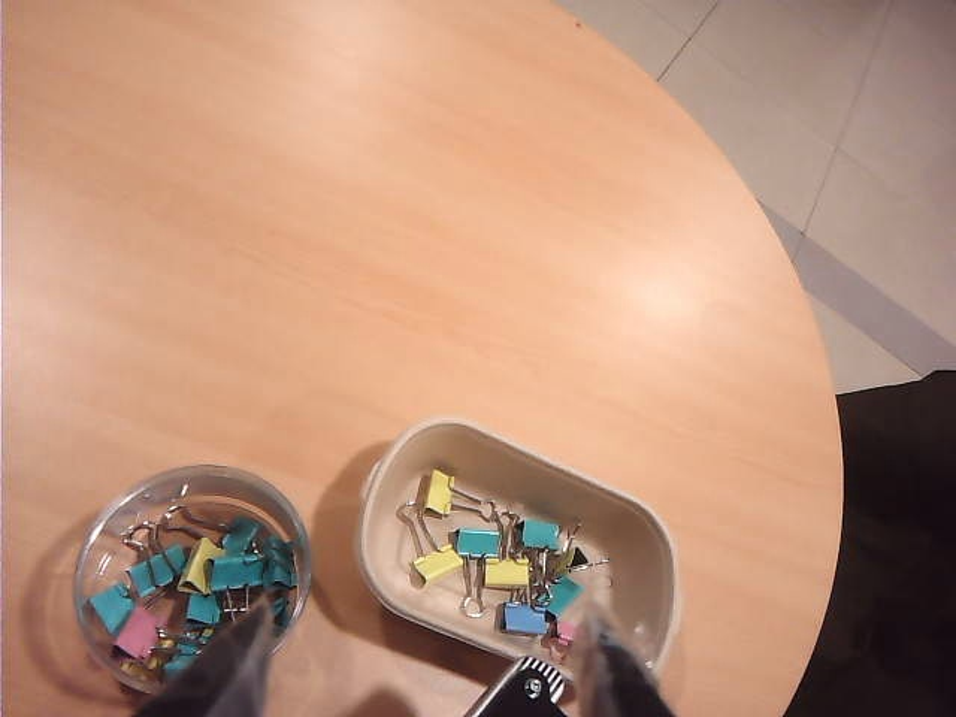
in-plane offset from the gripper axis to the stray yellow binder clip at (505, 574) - Right 0.016 metres / down 0.223 metres.
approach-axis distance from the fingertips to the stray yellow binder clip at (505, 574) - 0.223 metres.
